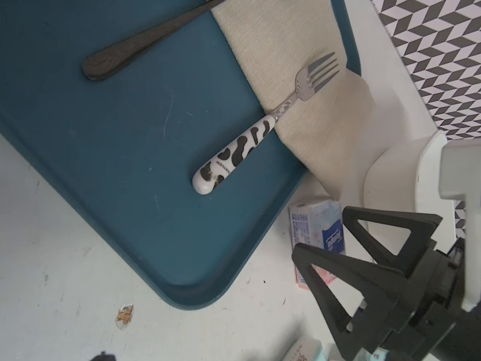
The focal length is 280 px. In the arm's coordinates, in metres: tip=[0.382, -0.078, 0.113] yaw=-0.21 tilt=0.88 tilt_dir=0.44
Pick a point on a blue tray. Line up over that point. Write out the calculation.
Blue tray: at (72, 107)
Where the gripper would land: (119, 293)
Offset right in the image ≈ -0.027 m
Offset up in the image ≈ 0.094 m
Image right, in the arm's axes = (cos(yaw), sin(yaw)) = (cos(-0.21), sin(-0.21)) = (0.978, -0.208)
Image up, in the arm's axes = (-sin(yaw), cos(yaw)) = (0.208, 0.978)
Move = offset right * image right + offset up * image up = -0.027 * (0.978, -0.208) + 0.094 * (0.208, 0.978) = (-0.007, 0.098) m
New position = tip + move = (0.382, -0.078) + (-0.007, 0.098) = (0.375, 0.020) m
Length of the move = sqrt((-0.007)^2 + 0.098^2) = 0.098 m
Lined up to begin with (within 0.02 m)? 0.098 >= 0.02, so no
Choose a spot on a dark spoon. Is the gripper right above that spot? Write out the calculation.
Dark spoon: at (180, 19)
Where the gripper would land: (119, 293)
Offset right in the image ≈ 0.030 m
Offset up in the image ≈ 0.154 m
Image right, in the arm's axes = (cos(yaw), sin(yaw)) = (cos(-0.21), sin(-0.21)) = (0.978, -0.208)
Image up, in the arm's axes = (-sin(yaw), cos(yaw)) = (0.208, 0.978)
Move = offset right * image right + offset up * image up = 0.030 * (0.978, -0.208) + 0.154 * (0.208, 0.978) = (0.061, 0.144) m
New position = tip + move = (0.382, -0.078) + (0.061, 0.144) = (0.443, 0.066) m
Length of the move = sqrt(0.061^2 + 0.144^2) = 0.156 m
Lined up (within 0.02 m)? 0.156 >= 0.02, so no
